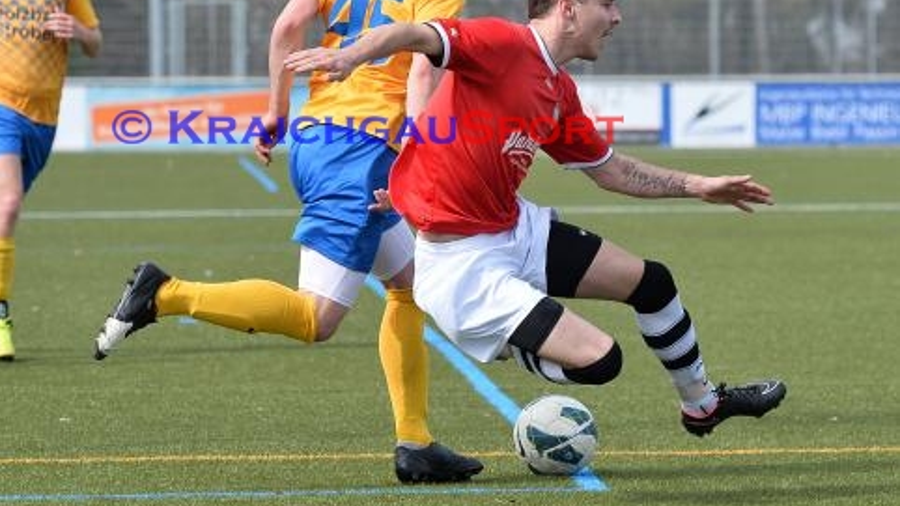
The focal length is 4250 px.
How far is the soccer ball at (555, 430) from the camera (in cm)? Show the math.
Edges: (512, 434), (599, 435)
True size ≈ 27.1 cm
Size in pixels = √((599 − 512)² + (435 − 434)²) = 87 px
Depth = focal length × true size / size in pixels = 4250 × 27.1 / 87 = 1323.9 cm
